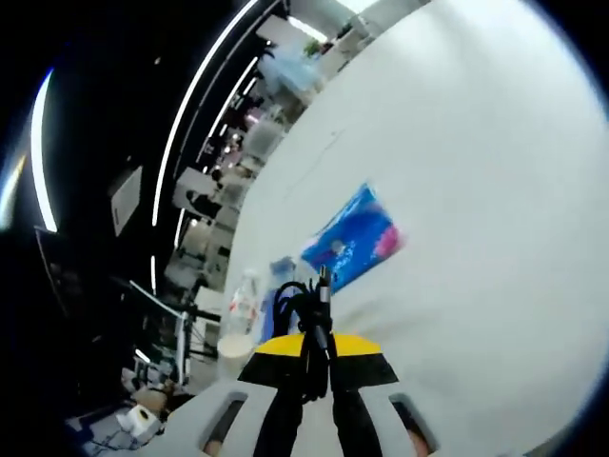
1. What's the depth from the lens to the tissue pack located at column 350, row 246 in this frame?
Its depth is about 9.4 inches.
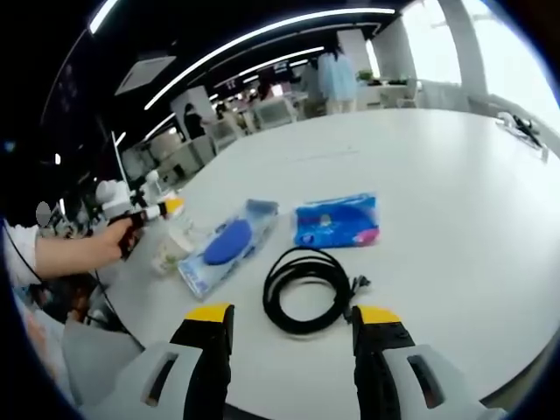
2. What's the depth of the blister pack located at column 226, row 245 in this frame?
Its depth is about 12.5 inches.
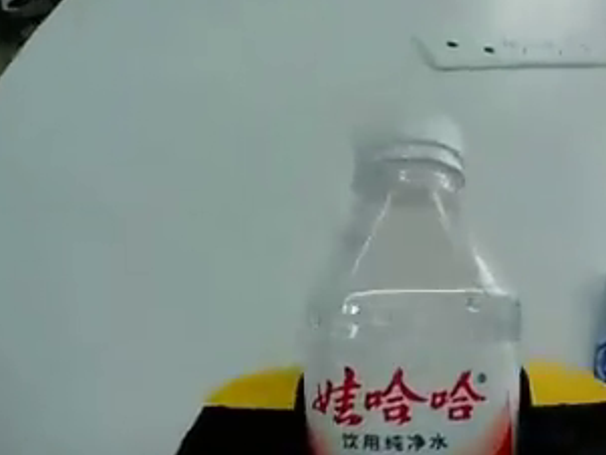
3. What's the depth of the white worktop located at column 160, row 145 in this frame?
Its depth is about 10.8 inches.
